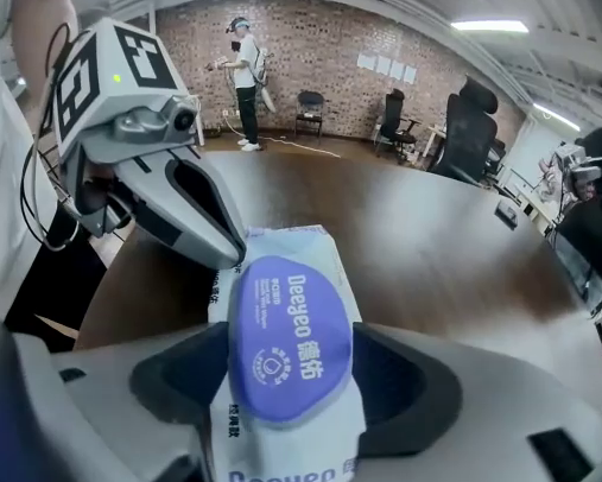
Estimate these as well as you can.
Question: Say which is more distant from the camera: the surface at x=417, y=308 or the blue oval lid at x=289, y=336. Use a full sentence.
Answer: Looking at the surface at x=417, y=308 and the blue oval lid at x=289, y=336, the one further back is the surface at x=417, y=308.

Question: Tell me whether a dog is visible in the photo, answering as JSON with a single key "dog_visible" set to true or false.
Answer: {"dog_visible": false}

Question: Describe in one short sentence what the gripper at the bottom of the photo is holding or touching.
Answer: It is gripping a white and purple Deeyeo wipes package.

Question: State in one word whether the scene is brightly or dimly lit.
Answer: Brightly

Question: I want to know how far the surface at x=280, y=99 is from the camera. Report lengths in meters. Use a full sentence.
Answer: The camera is separated from the surface at x=280, y=99 by 2.64 m.

